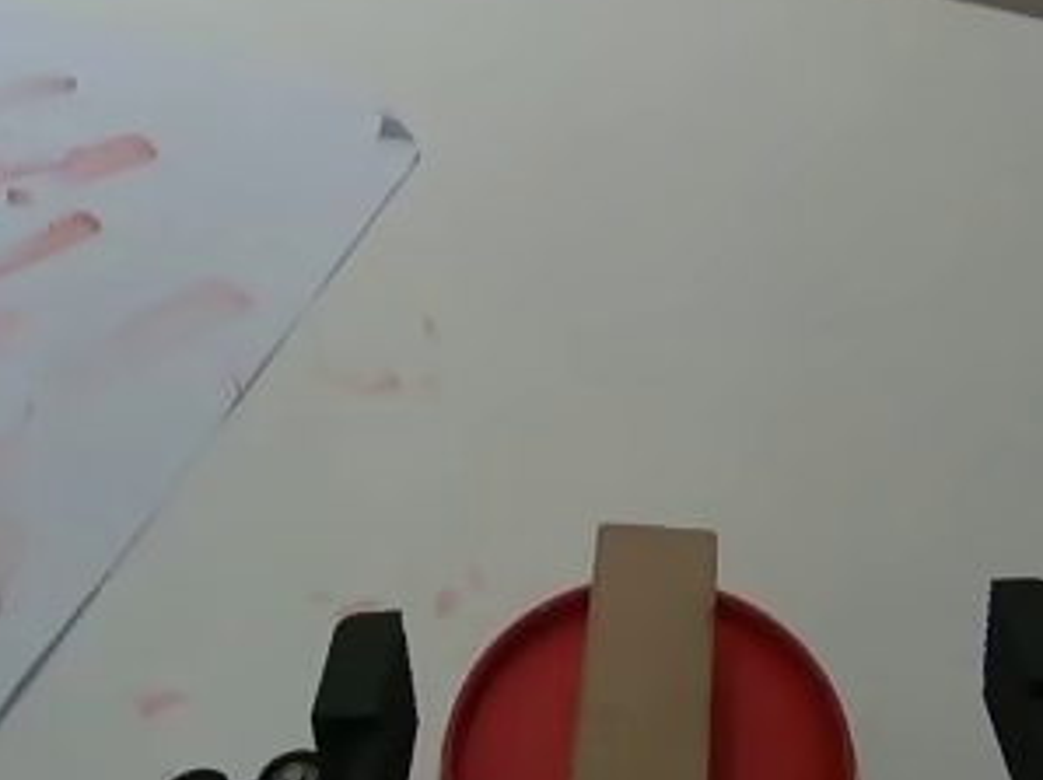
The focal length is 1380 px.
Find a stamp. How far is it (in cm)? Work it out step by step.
Pixel: (645, 715)
Edge pixels: (578, 714), (707, 719)
Size in the image = √((707 - 578)² + (719 - 714)²) = 129 px
Physical size ≈ 1.8 cm
Depth = focal length · physical size / size in the image = 1380 · 1.8 / 129 = 19.3 cm
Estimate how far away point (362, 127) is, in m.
0.337
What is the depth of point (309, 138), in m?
0.333
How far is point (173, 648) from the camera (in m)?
0.235
